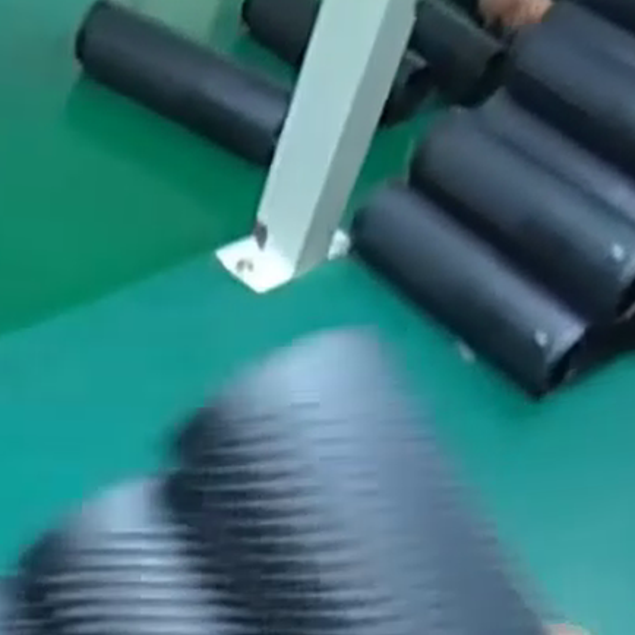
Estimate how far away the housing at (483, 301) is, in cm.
70.9
